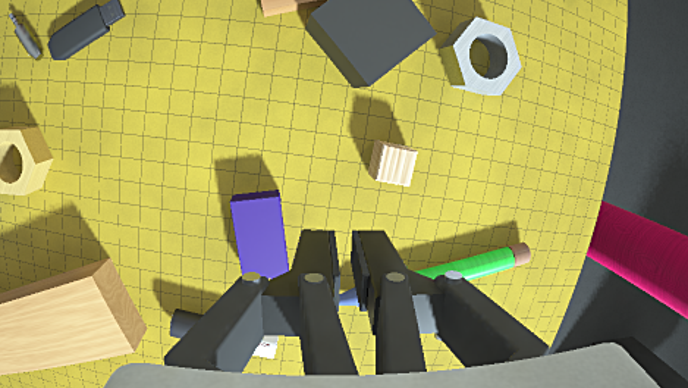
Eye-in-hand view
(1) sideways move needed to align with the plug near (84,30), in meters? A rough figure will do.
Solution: About 0.14 m left, I think.
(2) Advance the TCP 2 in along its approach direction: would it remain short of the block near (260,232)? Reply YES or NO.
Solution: YES
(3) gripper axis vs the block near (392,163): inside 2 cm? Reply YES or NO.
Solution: NO
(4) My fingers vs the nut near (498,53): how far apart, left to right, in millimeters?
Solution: 95 mm right to line up with the nut near (498,53).
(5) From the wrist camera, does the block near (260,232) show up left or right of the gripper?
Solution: I'd say left.
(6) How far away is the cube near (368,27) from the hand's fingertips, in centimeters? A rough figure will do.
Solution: Close to 10 cm.
